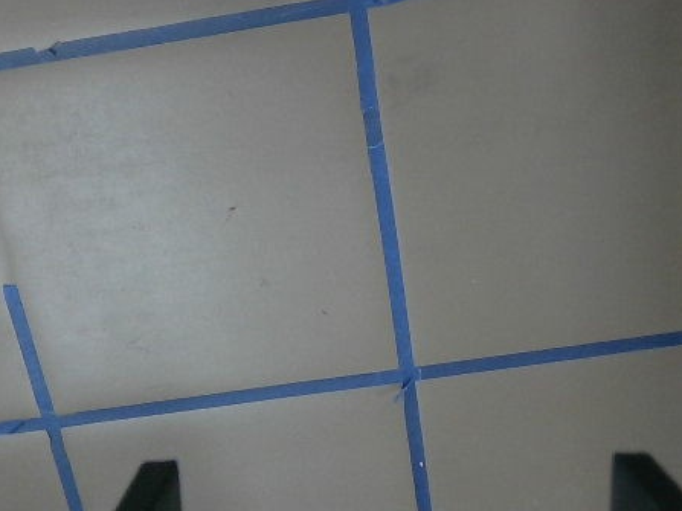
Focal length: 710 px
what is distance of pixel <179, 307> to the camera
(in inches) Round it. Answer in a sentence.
Relative to the camera, pixel <179, 307> sits at a depth of 18 in.
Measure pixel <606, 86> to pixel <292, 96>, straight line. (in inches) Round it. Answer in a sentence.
The distance from pixel <606, 86> to pixel <292, 96> is 7 in.
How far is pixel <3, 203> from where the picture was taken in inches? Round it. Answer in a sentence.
Seen from the camera, pixel <3, 203> lies at a depth of 17 in.
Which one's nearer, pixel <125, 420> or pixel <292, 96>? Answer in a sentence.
From the camera's viewpoint, the closer of pixel <125, 420> and pixel <292, 96> is pixel <292, 96>.
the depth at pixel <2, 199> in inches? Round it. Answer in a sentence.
The photo places pixel <2, 199> at a depth of 17 in.
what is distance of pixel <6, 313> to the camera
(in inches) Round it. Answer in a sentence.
Measured from the camera, pixel <6, 313> is 18 in away.
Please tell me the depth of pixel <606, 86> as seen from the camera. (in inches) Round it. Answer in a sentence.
The camera is separated from pixel <606, 86> by 16 in.
